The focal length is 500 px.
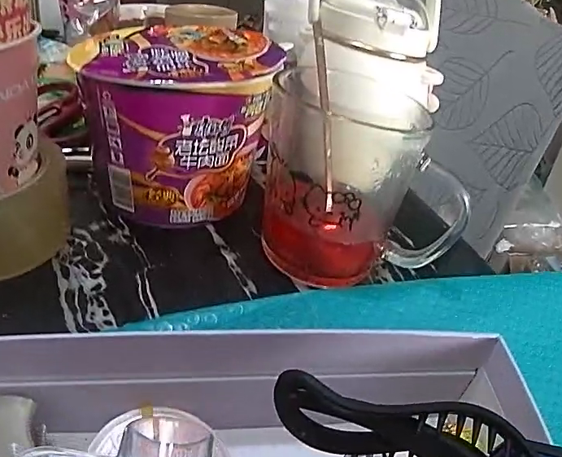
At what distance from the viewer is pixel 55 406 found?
15.6 cm

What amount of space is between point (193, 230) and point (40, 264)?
0.325 ft

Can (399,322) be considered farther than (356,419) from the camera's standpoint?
Yes

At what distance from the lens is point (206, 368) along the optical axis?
16.5cm

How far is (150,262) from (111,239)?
3.4 centimetres

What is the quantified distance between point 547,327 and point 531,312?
14 mm

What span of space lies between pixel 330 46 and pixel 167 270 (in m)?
0.187

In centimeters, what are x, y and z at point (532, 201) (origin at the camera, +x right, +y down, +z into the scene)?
(82.8, -13.3, 149.7)

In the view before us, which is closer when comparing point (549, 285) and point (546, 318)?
point (546, 318)

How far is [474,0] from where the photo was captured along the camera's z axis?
61.6 cm

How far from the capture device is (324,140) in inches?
9.29

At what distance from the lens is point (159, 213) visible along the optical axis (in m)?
0.307

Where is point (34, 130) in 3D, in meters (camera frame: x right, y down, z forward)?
(-0.130, -0.059, 0.248)

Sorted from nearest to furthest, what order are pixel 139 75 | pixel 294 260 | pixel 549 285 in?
pixel 139 75
pixel 294 260
pixel 549 285

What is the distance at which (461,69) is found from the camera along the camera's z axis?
23.79 inches

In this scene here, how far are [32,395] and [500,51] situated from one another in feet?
2.062

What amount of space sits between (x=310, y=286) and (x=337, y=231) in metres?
0.044

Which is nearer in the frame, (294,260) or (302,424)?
(302,424)

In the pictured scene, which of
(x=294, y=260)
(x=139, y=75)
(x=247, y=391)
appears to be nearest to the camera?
(x=247, y=391)

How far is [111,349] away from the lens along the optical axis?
0.499 ft

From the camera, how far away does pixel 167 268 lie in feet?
0.932

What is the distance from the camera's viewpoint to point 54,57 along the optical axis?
0.492 meters

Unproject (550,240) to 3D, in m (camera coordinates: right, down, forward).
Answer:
(0.861, -0.016, 1.428)
